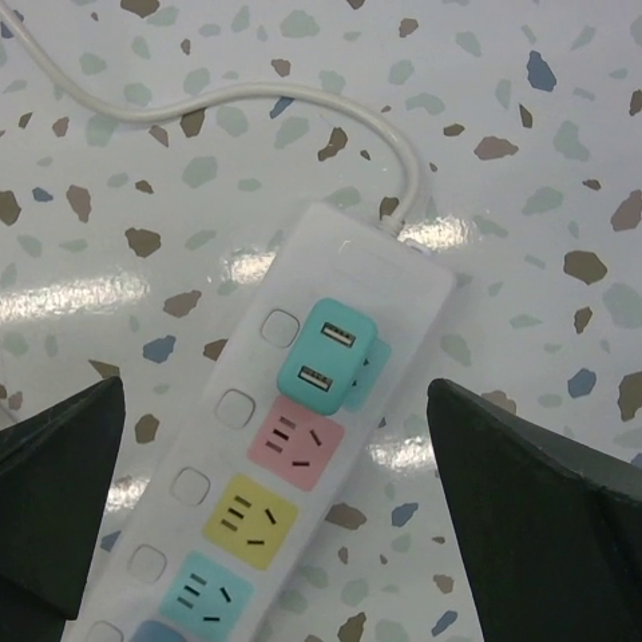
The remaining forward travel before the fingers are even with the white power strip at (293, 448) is 2.9 cm.
